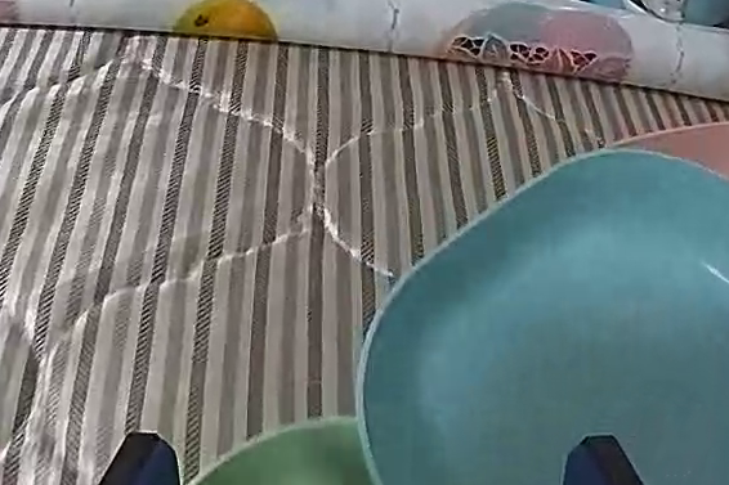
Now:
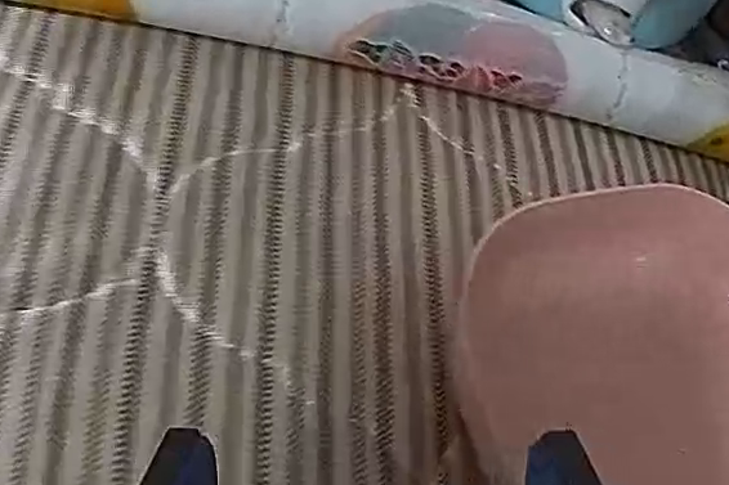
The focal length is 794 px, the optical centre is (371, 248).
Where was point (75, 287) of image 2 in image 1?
[259, 238]
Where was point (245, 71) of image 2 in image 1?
[370, 71]
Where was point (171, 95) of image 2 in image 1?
[314, 94]
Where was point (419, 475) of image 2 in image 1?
hidden
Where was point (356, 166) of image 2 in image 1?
[471, 136]
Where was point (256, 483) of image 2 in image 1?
hidden
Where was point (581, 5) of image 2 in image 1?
out of view
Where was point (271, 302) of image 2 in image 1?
[418, 239]
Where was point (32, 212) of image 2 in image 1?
[215, 186]
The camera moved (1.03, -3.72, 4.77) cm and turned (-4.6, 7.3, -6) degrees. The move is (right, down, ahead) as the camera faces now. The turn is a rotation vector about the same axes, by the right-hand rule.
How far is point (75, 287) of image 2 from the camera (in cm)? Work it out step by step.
Same point in image 1: (259, 238)
Lens distortion: too large to triangulate
Depth by eye: about 18.8 cm
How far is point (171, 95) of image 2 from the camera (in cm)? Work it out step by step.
Same point in image 1: (314, 94)
Lens distortion: too large to triangulate
Depth by eye: about 23.1 cm
